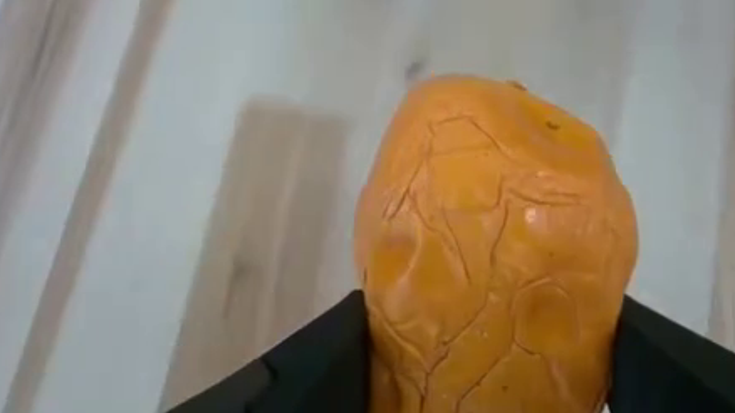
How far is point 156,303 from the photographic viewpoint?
177mm

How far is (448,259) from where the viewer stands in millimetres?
84

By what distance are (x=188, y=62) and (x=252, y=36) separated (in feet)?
0.07

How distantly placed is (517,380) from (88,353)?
14.2 cm

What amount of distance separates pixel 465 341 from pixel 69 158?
0.503 ft

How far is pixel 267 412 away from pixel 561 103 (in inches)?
6.44

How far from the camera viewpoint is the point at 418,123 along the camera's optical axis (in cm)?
9.5

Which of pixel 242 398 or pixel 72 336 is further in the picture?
pixel 72 336

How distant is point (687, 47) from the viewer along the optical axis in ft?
0.64

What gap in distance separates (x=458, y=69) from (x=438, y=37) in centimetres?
1.4

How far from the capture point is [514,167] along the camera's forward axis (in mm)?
85

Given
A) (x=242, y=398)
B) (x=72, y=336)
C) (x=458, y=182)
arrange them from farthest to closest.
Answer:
(x=72, y=336)
(x=458, y=182)
(x=242, y=398)

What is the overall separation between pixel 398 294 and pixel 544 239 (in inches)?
0.97

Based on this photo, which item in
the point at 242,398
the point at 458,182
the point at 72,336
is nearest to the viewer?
the point at 242,398

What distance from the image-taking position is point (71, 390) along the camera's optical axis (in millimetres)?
172

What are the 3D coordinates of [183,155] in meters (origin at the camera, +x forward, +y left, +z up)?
(0.186, 0.059, 0.016)

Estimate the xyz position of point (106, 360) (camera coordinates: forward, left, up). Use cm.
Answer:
(17.4, 7.8, -4.7)

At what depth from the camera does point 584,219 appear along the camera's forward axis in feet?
0.27

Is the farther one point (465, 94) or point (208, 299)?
point (208, 299)

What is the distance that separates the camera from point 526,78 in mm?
192

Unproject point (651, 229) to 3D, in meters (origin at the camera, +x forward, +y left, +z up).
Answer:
(0.182, -0.101, -0.008)

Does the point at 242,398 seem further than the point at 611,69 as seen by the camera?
No

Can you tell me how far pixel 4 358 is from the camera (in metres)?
0.17
